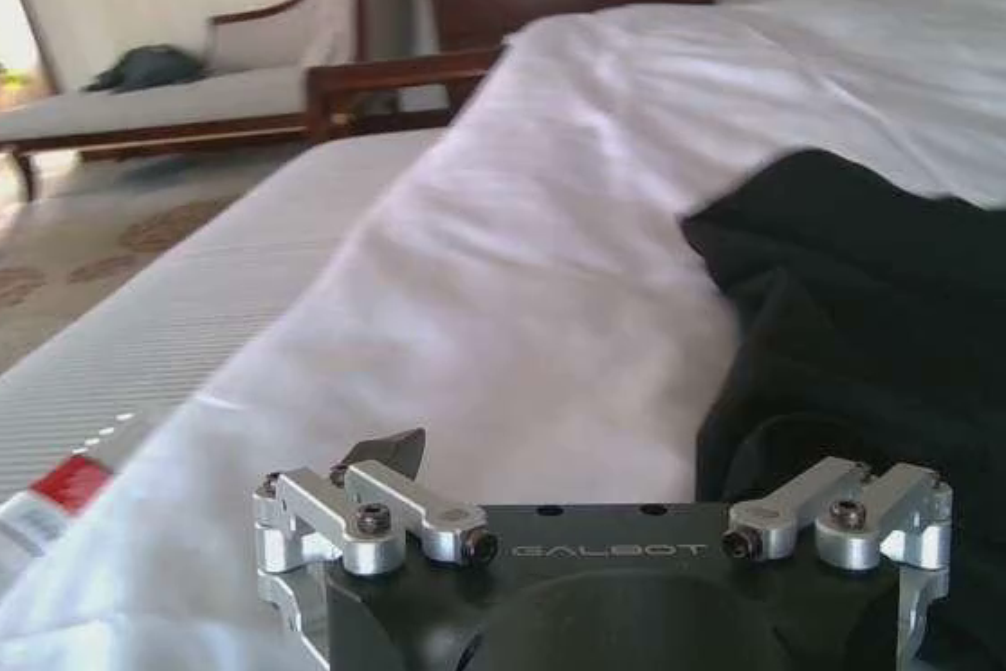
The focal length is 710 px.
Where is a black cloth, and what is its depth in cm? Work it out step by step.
Location: (143, 67)
Edges: (99, 74), (197, 59)
Size in the image = sqrt((197 - 99)^2 + (74 - 59)^2) = 99 px
Actual size: about 45.7 cm
Depth = focal length * actual size / size in the image = 710 * 45.7 / 99 = 327.7 cm
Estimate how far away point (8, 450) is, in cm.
59.2
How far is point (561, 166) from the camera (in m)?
0.515
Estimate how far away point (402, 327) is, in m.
0.311
